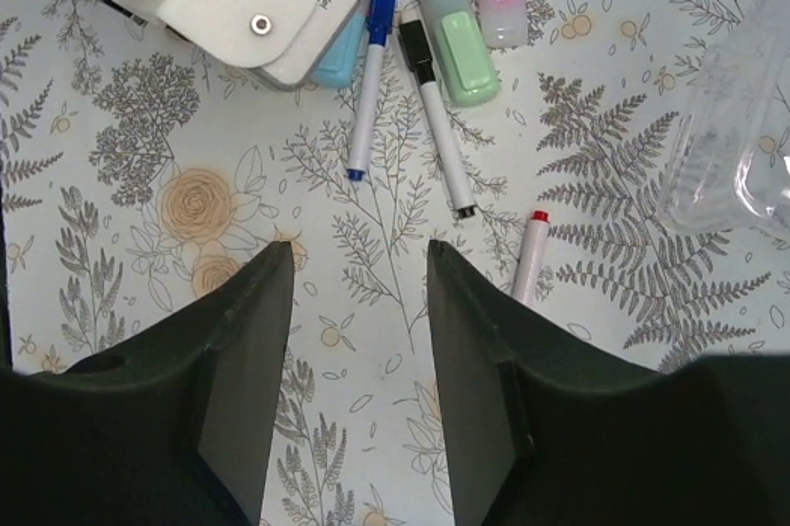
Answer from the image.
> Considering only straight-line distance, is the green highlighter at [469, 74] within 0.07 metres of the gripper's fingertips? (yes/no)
no
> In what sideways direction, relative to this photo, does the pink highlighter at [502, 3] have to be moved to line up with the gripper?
left
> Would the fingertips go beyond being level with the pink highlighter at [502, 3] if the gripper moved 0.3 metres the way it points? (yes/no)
yes
